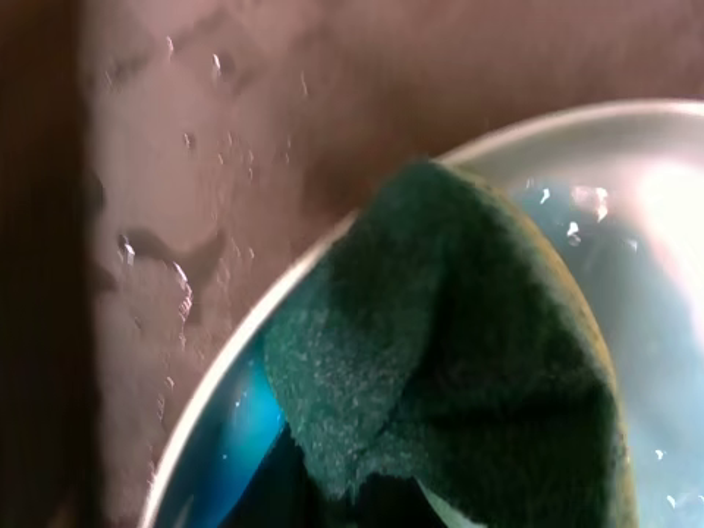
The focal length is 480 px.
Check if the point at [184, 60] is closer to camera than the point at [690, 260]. yes
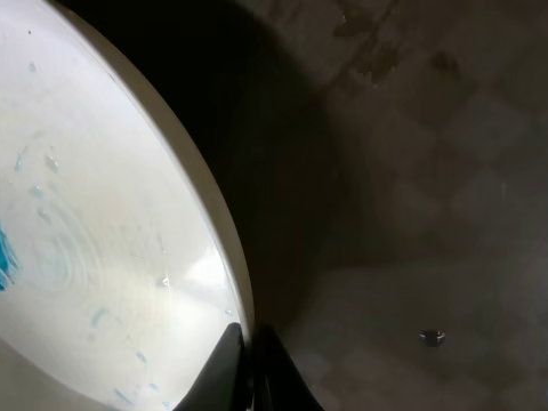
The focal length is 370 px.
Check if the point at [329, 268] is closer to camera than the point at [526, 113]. no
